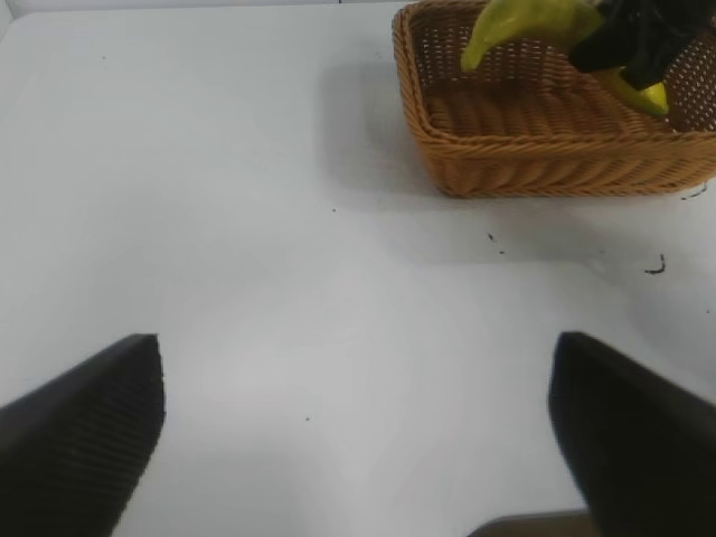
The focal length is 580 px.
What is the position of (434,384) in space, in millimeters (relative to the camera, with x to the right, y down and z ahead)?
(46, 87, 384)

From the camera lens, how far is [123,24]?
25.14 inches

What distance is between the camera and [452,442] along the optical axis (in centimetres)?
36.1

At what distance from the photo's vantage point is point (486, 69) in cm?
56.2

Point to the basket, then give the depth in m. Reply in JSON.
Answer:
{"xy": [537, 168], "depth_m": 0.438}

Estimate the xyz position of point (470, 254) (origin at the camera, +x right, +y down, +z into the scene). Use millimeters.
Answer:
(82, 1, 452)

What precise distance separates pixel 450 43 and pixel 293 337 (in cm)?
32.2

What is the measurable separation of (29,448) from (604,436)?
9.0 centimetres

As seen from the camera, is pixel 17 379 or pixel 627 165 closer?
pixel 17 379

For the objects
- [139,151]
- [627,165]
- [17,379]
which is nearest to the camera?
[17,379]

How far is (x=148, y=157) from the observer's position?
20.13 inches

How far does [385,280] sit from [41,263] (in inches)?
10.15

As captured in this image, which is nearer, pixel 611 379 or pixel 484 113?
pixel 611 379

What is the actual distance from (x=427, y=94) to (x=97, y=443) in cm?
51.0

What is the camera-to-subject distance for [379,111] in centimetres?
56.0

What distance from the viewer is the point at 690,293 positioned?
437mm

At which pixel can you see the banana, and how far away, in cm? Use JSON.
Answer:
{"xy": [526, 20], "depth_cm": 43.2}

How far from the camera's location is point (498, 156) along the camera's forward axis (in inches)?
16.15

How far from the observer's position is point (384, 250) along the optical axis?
0.452 metres
